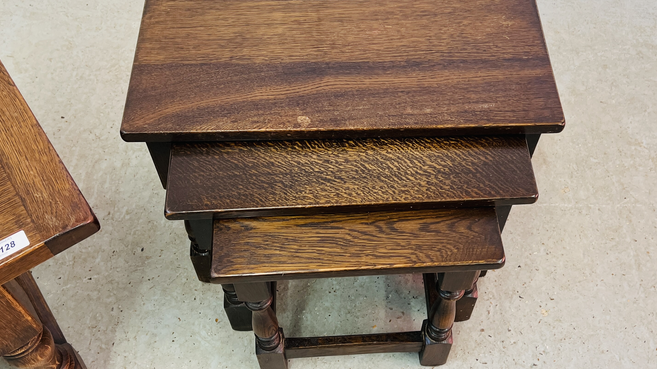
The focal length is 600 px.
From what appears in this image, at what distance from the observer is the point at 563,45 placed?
2.03m

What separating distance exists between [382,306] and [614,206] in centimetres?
72

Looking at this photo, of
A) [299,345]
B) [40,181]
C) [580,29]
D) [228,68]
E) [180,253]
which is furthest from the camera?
[580,29]

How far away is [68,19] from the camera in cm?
210

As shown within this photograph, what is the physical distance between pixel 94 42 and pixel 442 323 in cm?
148

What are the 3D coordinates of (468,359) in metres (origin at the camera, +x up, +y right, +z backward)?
(-0.41, 0.33, -1.42)

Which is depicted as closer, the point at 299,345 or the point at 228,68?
the point at 228,68

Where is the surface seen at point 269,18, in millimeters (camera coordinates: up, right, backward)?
(329, -116, -1201)

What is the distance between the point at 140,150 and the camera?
1.78 metres

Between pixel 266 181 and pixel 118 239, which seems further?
pixel 118 239

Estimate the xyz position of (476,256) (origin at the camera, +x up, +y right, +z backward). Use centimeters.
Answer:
(-12, 25, -103)

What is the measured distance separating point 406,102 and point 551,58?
1.19 metres

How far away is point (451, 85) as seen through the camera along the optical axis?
3.58ft

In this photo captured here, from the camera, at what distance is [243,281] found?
1.04 m

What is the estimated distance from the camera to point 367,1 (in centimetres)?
123

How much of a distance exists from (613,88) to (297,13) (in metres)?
1.20

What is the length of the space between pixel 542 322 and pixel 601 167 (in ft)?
1.78

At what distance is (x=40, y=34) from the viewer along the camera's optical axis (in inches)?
81.1

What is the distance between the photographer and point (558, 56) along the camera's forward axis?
6.56ft

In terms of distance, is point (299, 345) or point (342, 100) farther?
point (299, 345)

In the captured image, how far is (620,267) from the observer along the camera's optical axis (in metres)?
1.55

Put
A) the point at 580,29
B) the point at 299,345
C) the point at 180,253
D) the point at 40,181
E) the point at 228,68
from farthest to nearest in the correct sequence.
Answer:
1. the point at 580,29
2. the point at 180,253
3. the point at 299,345
4. the point at 228,68
5. the point at 40,181

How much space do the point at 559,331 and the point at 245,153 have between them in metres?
0.90
